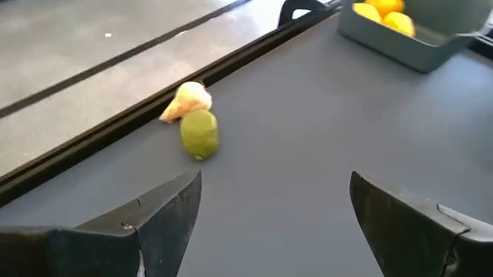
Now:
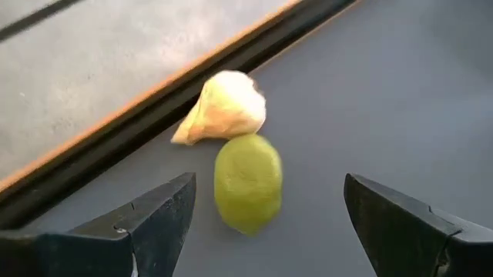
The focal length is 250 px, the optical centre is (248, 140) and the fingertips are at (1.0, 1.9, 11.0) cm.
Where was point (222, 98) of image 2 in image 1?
[187, 93]
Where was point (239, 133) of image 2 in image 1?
[196, 111]
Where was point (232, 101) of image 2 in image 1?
[192, 93]
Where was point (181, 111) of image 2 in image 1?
[165, 105]
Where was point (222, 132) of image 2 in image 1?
[186, 110]
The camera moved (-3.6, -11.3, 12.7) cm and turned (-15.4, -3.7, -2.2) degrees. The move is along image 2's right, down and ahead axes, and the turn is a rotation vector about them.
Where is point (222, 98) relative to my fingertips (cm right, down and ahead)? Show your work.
Match in image 1: (187, 93)
Lens distortion: small
Corrected for the turn = (187, 93) rotated by (15.4, 3.7, 2.2) degrees = (202, 17)
Shift in y = 17 − 98 = -81 px
Pixels from centre = 17 − 140 = -123 px
Depth = (focal length × move down − pixels from centre × move ahead) / shift = (250 × (-11.3) − (-123) × 12.7) / (-81) = (-2825 − (-1562.1)) / (-81) = -1262.9 / (-81) = 15.6 cm
Right of the camera = (x − centre x) × depth / focal length = (222 − 248) × 15.6 / 250 = -1.6 cm
Down from the camera = (y − centre y) × depth / focal length = (98 − 140) × 15.6 / 250 = -2.6 cm
Offset = (right, down, depth) − fingertips = (-1.6, -2.6, 15.6) − (1.0, 1.9, 11.0) = (-2.6, -4.5, 4.6) cm
If I closed now, would that point be between the fingertips? no
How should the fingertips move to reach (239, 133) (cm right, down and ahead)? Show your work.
Match in image 1: (196, 111)
Lens distortion: small
Corrected for the turn = (196, 111) rotated by (15.4, 3.7, 2.2) degrees = (212, 38)
Shift in y = 38 − 133 = -95 px
Pixels from centre = 38 − 140 = -102 px
Depth = (focal length × move down − pixels from centre × move ahead) / shift = (250 × (-11.3) − (-102) × 12.7) / (-95) = (-2825 − (-1295.4)) / (-95) = -1529.6 / (-95) = 16.1 cm
Right of the camera = (x − centre x) × depth / focal length = (239 − 248) × 16.1 / 250 = -0.6 cm
Down from the camera = (y − centre y) × depth / focal length = (133 − 140) × 16.1 / 250 = -0.5 cm
Offset = (right, down, depth) − fingertips = (-0.6, -0.5, 16.1) − (1.0, 1.9, 11.0) = (-1.6, -2.4, 5.1) cm
If I closed now, would that point be between the fingertips? no
